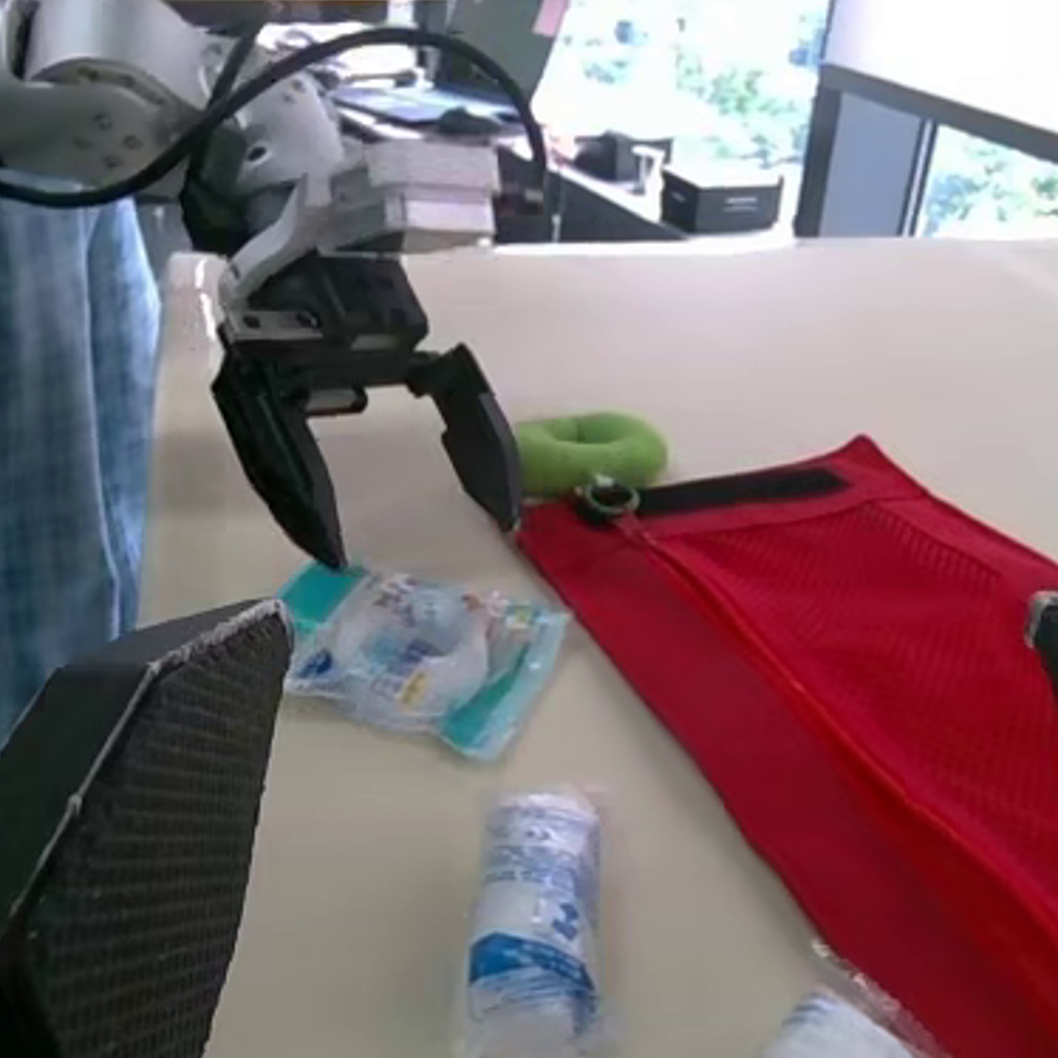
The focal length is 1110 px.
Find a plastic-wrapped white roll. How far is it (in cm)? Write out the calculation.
Position in the image: (533, 946)
Opposite edges: (472, 926), (594, 931)
Size in pixels = sqrt((594 - 472)^2 + (931 - 926)^2) = 122 px
True size ≈ 2.8 cm
Depth = focal length * true size / size in pixels = 1110 * 2.8 / 122 = 25.5 cm
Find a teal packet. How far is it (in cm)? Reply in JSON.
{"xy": [414, 654], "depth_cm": 36.6}
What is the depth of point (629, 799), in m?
0.320
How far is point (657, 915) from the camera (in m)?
0.284
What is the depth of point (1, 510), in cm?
80.0
